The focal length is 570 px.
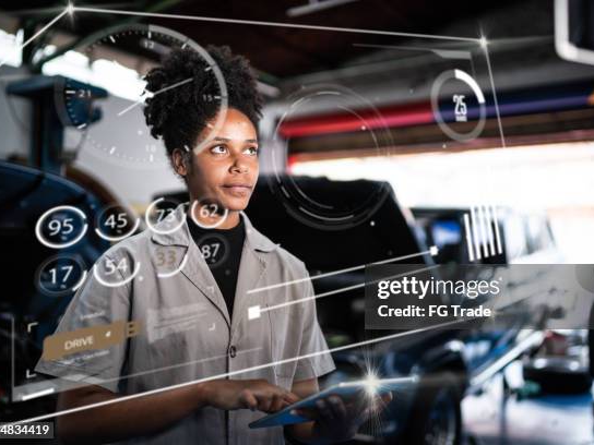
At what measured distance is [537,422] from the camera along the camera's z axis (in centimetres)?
161

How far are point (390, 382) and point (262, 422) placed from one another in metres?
0.34

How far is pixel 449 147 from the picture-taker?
150 centimetres

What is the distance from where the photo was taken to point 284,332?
142cm

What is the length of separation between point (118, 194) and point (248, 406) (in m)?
0.63

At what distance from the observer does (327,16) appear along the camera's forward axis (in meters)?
1.53

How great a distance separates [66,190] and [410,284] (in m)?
0.92

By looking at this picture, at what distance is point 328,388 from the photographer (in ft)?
4.67

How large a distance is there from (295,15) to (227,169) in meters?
0.48

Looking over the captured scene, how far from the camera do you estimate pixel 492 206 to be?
1.48 m

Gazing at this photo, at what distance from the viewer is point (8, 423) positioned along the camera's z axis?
4.86ft

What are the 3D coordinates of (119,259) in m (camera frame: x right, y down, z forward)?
(-0.44, 0.09, 1.42)

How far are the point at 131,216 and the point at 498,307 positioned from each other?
0.97 meters

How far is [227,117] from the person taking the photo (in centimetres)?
141

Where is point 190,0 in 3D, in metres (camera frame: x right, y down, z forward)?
(-0.28, -0.59, 1.52)

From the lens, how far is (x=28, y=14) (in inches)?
58.7

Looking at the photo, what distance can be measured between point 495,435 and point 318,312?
2.07 ft

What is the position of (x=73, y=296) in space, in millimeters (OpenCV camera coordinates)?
(-559, 185, 1440)
